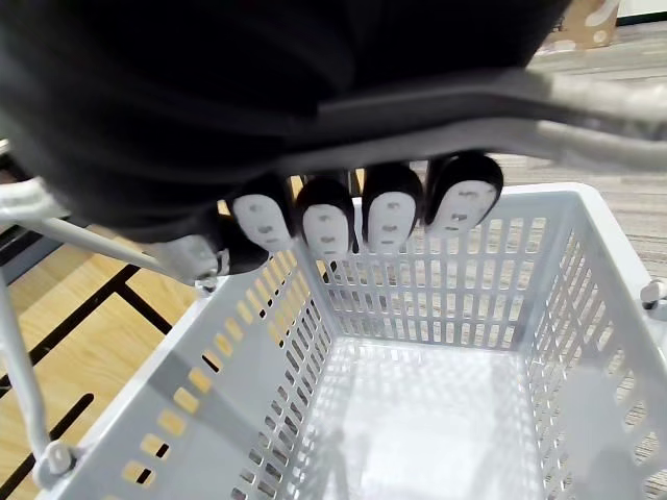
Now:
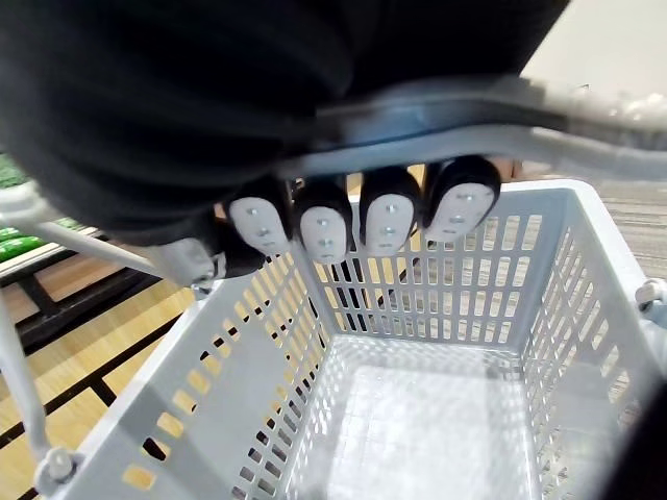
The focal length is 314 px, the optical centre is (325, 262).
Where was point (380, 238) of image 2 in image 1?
moved
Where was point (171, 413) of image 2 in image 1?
hidden
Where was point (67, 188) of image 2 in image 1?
on the gripper
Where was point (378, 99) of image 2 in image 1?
moved
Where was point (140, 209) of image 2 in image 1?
on the gripper
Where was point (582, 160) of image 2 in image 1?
on the gripper
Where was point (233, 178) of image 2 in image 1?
on the gripper
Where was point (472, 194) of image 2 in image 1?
on the gripper
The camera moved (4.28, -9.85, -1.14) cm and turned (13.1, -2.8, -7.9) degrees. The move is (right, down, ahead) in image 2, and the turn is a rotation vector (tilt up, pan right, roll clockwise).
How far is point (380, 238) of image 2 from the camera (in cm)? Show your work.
Same point in image 1: it moved, so can't triangulate
Depth by eye: about 8.9 cm
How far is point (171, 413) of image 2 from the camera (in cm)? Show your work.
Same point in image 1: hidden, so can't triangulate
Depth by eye: about 18.2 cm
